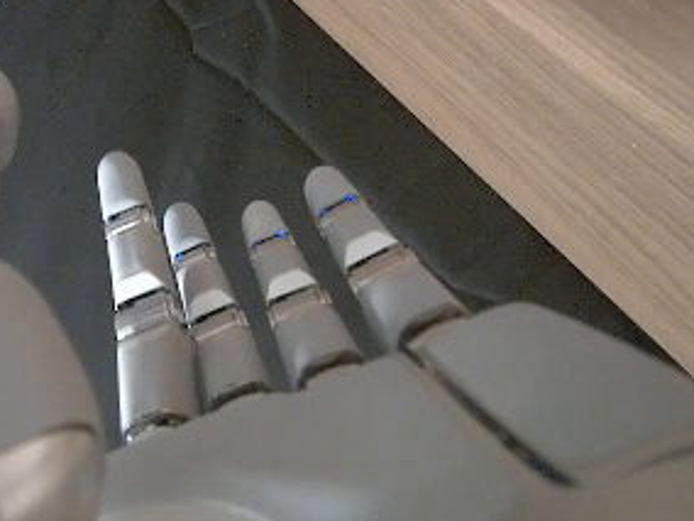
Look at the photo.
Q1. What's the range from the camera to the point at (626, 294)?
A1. 42.1 cm

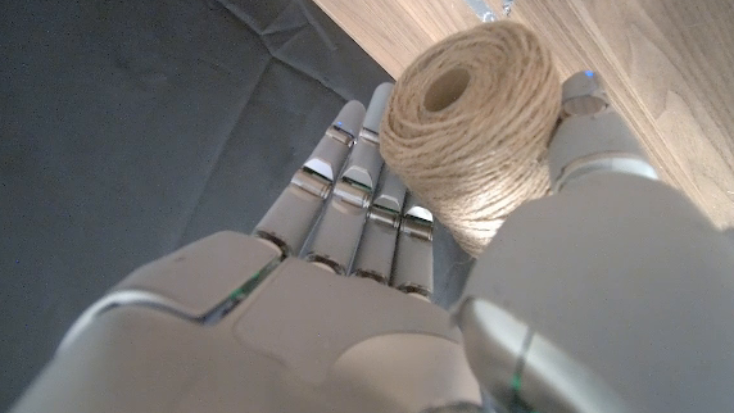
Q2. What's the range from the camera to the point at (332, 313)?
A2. 6.9 cm

